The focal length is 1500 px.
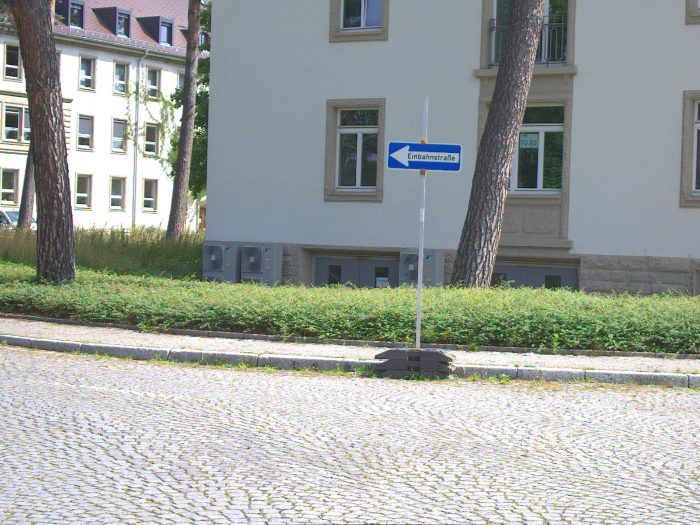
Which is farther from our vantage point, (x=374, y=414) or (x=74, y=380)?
(x=74, y=380)

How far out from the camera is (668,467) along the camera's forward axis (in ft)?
32.4

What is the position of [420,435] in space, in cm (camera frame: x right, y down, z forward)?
(52, 127, 1106)

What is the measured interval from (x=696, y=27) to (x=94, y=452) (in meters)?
21.6

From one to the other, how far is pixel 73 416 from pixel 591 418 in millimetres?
4259

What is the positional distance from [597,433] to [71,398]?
4.34m

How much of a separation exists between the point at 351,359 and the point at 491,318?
7.71ft

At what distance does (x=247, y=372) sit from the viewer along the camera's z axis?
15573mm

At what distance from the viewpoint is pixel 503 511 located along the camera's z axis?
8082 mm

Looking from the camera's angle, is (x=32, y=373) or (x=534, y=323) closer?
(x=32, y=373)

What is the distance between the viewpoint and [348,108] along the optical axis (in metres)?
33.6

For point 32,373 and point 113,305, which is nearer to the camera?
point 32,373

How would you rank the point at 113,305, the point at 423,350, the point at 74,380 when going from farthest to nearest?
the point at 113,305 > the point at 423,350 > the point at 74,380

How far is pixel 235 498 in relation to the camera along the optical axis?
8364 mm

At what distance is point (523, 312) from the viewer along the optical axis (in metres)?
18.1

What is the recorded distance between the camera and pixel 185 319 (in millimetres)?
18998

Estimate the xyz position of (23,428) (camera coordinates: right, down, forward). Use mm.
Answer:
(-2328, 1180, 10743)

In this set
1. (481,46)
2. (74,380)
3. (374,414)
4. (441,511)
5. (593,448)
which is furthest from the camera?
(481,46)

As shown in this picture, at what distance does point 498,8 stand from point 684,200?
5751mm

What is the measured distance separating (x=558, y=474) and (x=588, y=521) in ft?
5.31

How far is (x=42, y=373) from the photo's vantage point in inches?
575

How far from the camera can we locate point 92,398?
41.2 feet

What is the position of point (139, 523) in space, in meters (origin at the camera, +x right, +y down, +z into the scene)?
(-1.07, 1.32, 7.67)
